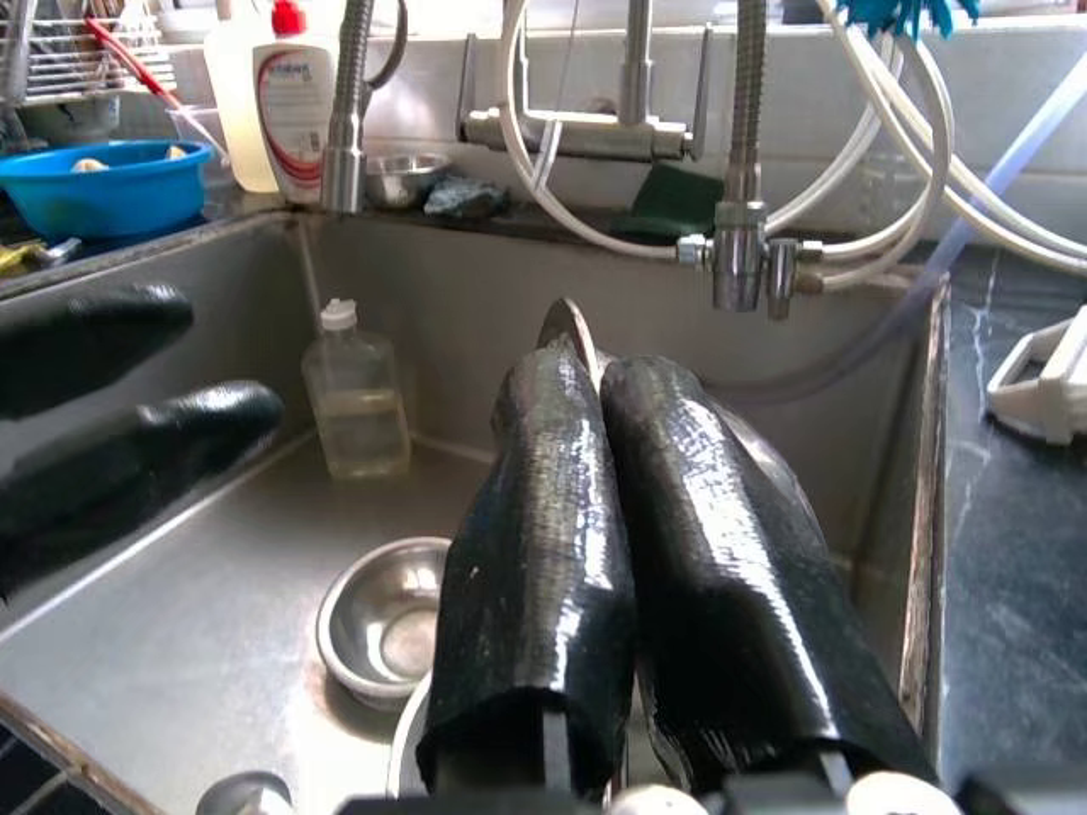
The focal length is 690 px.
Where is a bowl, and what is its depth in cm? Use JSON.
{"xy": [379, 610], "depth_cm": 47.5}
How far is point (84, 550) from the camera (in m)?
0.172
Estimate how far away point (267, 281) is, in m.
0.611
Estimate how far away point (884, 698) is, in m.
0.065
